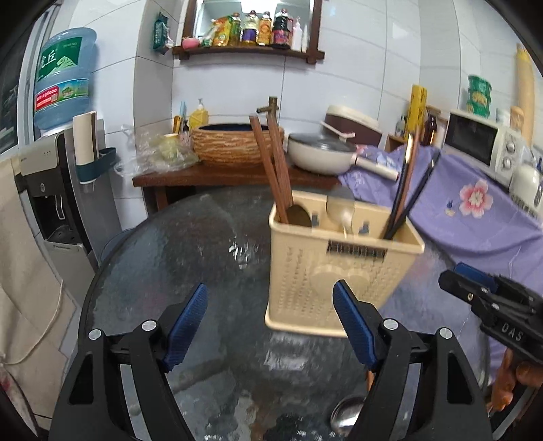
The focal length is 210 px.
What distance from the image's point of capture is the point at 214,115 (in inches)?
38.09

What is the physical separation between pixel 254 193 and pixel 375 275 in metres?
0.465

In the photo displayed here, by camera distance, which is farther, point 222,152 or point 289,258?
point 222,152

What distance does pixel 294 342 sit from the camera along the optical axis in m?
0.233

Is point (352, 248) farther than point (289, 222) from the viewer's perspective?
No

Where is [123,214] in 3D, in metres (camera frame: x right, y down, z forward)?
(-0.690, -0.064, 0.794)

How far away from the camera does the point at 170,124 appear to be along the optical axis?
939 mm

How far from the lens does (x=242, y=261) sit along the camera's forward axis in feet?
1.163

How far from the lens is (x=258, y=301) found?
28.6cm

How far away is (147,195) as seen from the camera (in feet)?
2.542

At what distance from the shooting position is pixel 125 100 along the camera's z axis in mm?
530

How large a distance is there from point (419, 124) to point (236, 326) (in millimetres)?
1291

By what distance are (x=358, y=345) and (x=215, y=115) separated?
45.52 inches

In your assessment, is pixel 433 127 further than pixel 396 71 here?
No

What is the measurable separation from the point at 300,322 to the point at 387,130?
1.307m

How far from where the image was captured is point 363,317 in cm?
8.1

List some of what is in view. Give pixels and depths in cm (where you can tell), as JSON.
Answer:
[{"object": "glass bench", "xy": [170, 258]}, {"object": "cream utensil caddy", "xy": [343, 268], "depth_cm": 17.4}]

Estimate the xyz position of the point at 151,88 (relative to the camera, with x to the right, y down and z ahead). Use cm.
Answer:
(-51.9, -60.5, 63.7)
